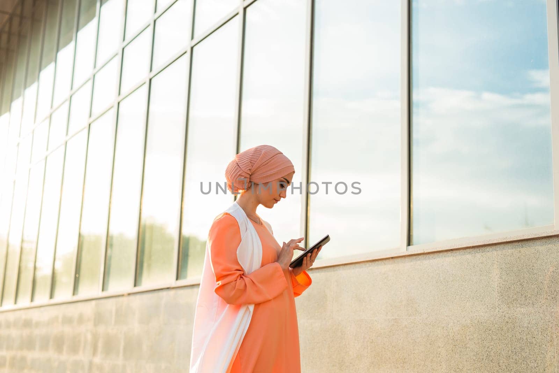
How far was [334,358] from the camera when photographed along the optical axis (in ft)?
17.0

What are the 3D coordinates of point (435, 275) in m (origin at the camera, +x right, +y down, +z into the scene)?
(1.02, 0.59, 4.38)

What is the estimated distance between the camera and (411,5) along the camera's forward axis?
5.21 metres

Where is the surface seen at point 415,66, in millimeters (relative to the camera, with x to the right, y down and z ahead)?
(1039, -918, 5102)

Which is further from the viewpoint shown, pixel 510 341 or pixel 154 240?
pixel 154 240

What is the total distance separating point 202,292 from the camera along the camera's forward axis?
3.18 m

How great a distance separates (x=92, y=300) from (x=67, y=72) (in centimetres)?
572

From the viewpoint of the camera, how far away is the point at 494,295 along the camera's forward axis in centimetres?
393

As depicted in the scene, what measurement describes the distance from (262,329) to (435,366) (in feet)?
5.37

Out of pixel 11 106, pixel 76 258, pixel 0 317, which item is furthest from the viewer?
pixel 11 106

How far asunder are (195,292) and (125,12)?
5.97m

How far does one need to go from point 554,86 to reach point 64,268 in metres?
10.1

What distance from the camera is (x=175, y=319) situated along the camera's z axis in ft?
25.2

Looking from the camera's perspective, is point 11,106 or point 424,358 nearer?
point 424,358

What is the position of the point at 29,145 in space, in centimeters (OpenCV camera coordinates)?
(-596, -97, 1596)

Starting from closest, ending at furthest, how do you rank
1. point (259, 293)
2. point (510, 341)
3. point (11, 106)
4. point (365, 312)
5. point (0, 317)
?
point (259, 293) < point (510, 341) < point (365, 312) < point (0, 317) < point (11, 106)

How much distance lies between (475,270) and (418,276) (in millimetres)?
520

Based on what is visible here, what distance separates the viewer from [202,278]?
10.5 feet

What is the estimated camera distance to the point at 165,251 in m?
8.55

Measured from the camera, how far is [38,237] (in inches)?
545

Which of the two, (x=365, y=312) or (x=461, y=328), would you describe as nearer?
(x=461, y=328)

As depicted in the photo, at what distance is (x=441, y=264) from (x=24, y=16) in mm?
15406

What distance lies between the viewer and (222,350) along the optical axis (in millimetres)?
3027
